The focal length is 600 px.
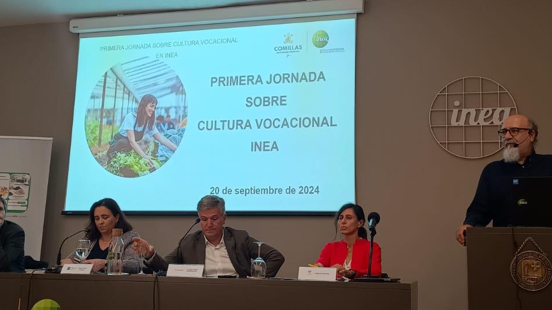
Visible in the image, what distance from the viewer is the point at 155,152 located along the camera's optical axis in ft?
16.7

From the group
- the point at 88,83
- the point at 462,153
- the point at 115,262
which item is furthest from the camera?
the point at 88,83

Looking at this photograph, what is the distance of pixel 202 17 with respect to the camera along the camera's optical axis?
5187 mm

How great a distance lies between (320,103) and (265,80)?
0.52m

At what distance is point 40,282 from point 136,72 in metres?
2.83

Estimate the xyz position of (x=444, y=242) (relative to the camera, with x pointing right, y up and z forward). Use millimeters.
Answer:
(1244, -650, 4413)

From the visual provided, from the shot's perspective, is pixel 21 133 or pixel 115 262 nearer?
pixel 115 262

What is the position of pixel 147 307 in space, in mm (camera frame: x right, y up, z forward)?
(-566, -676, 2646)

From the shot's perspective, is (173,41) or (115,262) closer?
(115,262)

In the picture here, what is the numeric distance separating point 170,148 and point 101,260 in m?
2.09

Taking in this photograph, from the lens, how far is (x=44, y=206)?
506cm

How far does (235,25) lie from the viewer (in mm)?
5147

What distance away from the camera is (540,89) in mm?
4434

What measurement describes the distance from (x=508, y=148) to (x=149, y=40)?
3319mm

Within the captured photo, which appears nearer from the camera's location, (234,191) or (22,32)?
(234,191)

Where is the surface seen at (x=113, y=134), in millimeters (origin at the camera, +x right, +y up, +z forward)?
(-1408, 175, 5224)

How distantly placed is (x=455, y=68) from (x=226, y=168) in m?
1.96

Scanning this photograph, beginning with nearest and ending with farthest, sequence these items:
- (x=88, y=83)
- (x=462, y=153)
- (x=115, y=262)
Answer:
1. (x=115, y=262)
2. (x=462, y=153)
3. (x=88, y=83)

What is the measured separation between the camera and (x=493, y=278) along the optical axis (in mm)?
2394

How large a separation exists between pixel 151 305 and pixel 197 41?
10.0ft

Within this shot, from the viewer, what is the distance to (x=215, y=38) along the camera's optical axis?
5.16 metres

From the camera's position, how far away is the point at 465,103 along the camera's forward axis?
14.9ft

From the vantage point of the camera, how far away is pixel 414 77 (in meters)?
4.71
